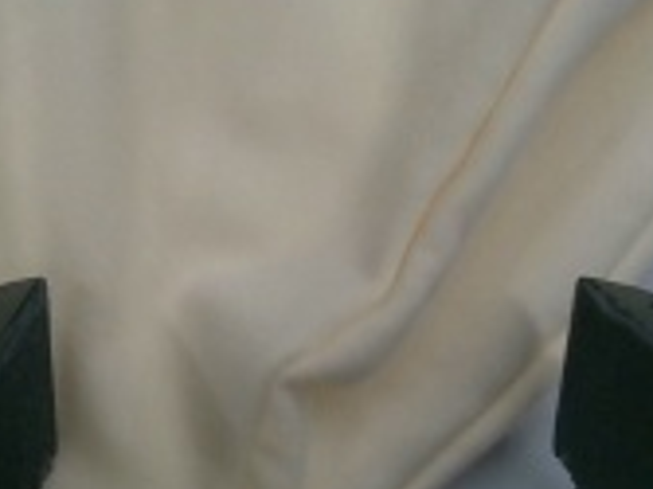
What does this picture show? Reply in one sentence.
A close, slightly blurry view of a cream-coloured cloth with folds in it, with the dark tips of a gripper at the left and right edges.

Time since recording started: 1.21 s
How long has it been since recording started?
It has been 1.21 s since recording started.

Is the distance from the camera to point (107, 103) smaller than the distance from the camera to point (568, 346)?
no

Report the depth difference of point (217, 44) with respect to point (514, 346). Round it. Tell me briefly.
by 2 centimetres

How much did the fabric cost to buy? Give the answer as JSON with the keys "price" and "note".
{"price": null, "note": "The photo can't show what the fabric cost."}

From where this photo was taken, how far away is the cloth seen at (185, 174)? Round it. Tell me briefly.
That's 12 centimetres.

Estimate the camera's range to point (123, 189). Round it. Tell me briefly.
I'd estimate 12 centimetres.

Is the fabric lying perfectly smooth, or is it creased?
Creased, with several folds

